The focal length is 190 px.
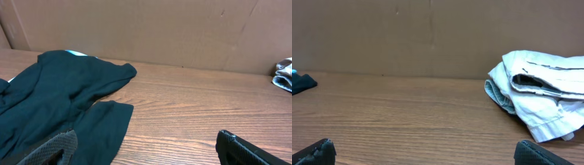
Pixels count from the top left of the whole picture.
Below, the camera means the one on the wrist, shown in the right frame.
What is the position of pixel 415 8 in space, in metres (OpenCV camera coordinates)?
(-0.065, -0.212, 0.548)

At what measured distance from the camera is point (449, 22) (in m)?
0.556

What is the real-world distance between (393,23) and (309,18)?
0.303 metres

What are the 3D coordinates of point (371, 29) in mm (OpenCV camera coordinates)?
(-215, -169, 600)

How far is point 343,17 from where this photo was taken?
593mm

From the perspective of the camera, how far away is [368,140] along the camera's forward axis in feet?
1.239

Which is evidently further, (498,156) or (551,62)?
(551,62)

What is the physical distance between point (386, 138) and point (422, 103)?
5.85 inches

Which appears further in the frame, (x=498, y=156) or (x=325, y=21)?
(x=325, y=21)

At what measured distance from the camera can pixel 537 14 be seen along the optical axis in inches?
20.34

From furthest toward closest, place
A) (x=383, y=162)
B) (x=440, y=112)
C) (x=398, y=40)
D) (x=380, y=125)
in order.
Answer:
(x=398, y=40), (x=440, y=112), (x=380, y=125), (x=383, y=162)

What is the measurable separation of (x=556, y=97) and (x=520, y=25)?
24.2 centimetres

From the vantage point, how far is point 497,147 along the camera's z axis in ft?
1.190

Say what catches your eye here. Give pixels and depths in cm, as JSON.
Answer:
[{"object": "brown cardboard wall", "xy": [414, 21], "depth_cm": 56.7}]

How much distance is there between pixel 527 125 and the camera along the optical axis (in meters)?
0.386

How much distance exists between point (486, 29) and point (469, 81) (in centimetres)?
16.8

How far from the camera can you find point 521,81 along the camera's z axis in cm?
40.1

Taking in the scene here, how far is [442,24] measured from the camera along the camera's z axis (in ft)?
1.840
